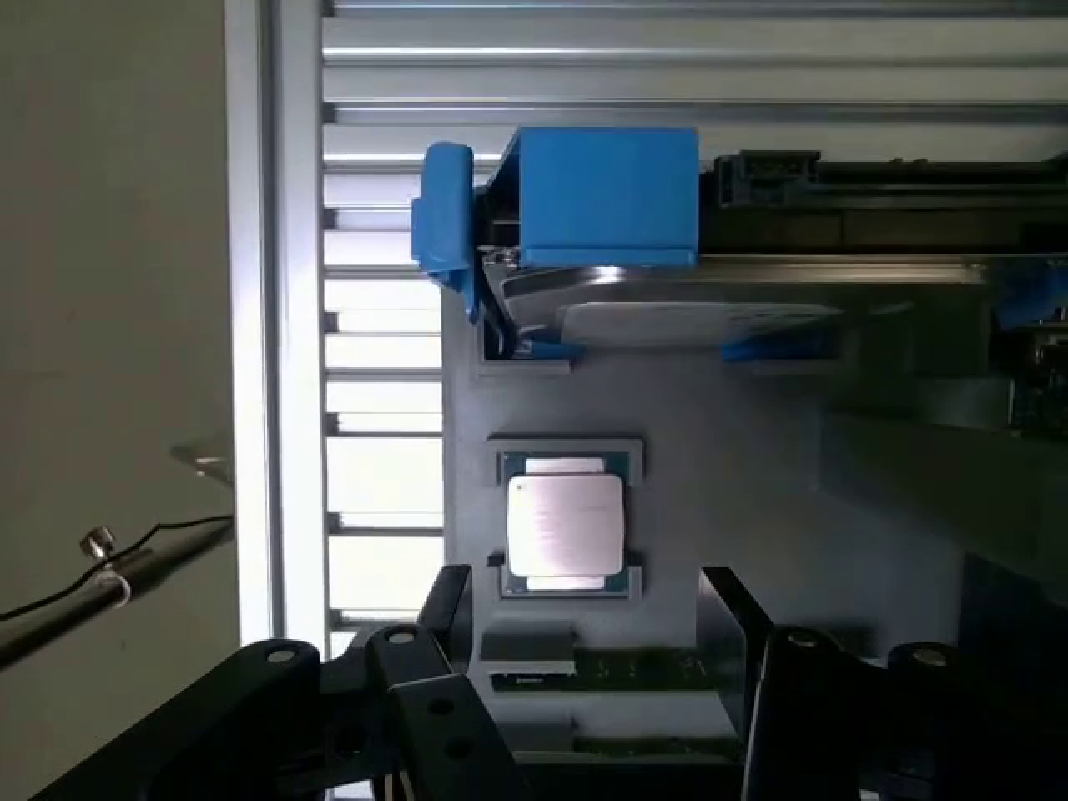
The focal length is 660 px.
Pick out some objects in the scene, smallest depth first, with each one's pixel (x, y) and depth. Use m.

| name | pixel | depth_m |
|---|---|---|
| blue plastic bracket | [443, 247] | 0.089 |
| blue plastic bracket | [604, 196] | 0.093 |
| blue plastic bracket | [1032, 291] | 0.116 |
| metal rod | [141, 571] | 0.457 |

